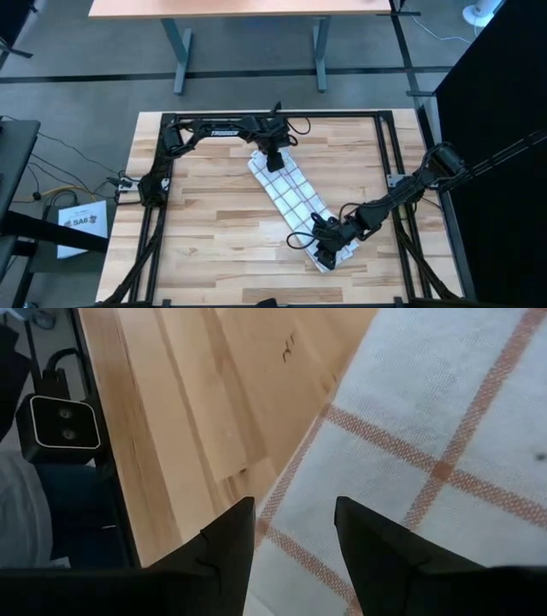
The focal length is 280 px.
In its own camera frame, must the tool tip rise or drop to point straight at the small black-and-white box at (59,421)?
up
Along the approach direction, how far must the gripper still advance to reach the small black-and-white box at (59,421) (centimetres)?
11.1
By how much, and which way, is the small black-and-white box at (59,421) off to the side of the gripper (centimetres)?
17.1 left
